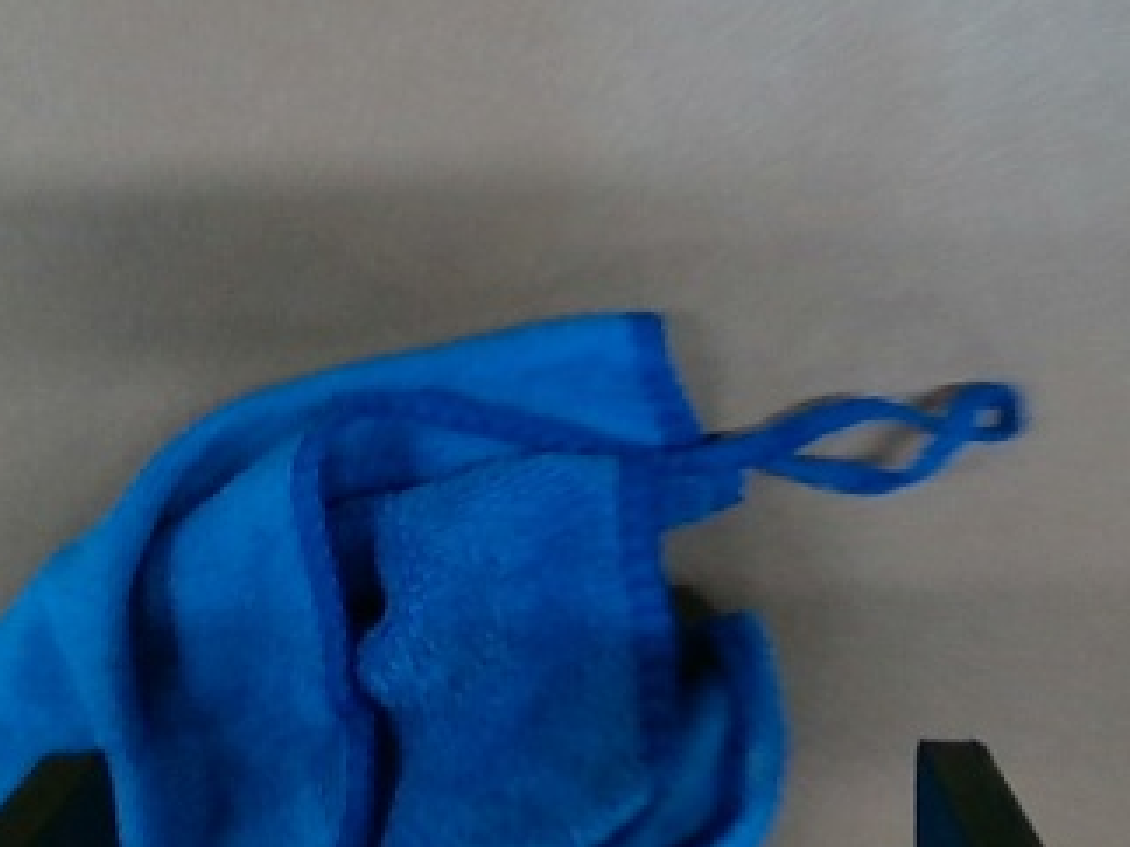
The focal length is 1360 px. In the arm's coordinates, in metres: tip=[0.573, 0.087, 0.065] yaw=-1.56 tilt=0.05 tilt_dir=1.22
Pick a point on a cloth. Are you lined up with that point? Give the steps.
Cloth: at (407, 747)
Spot straight below the gripper: (535, 694)
Offset right in the image ≈ -0.018 m
Offset up in the image ≈ -0.006 m
Image right, in the arm's axes = (cos(yaw), sin(yaw)) = (cos(-1.56), sin(-1.56)) = (0.011, -1.000)
Image up, in the arm's axes = (-sin(yaw), cos(yaw)) = (1.000, 0.011)
Move = offset right * image right + offset up * image up = -0.018 * (0.011, -1.000) + (-0.006) * (1.000, 0.011) = (-0.006, 0.018) m
Target = tip + move = (0.573, 0.087) + (-0.006, 0.018) = (0.567, 0.105) m
Length of the move = sqrt((-0.006)^2 + 0.018^2) = 0.019 m
Lined up (within 0.02 m)? 0.019 < 0.02, so yes
